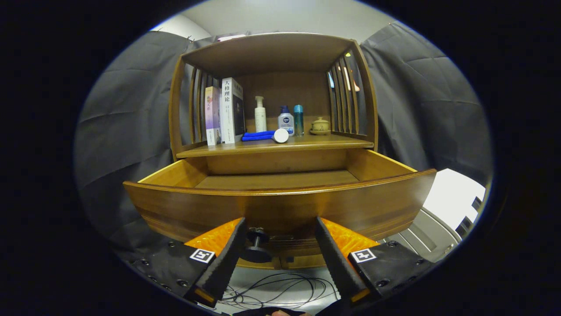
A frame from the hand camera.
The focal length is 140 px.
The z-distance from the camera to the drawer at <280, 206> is 5.4 in.
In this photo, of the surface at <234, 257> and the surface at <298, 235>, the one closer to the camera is the surface at <234, 257>.
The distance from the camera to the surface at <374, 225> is 5.9 in.
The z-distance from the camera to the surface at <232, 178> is 17.7 in.
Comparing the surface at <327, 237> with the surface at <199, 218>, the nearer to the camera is the surface at <327, 237>.
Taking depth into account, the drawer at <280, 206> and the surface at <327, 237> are 2.3 in apart.
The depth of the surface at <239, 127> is 20.2 in.
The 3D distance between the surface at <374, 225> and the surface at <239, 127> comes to 21.0 in.
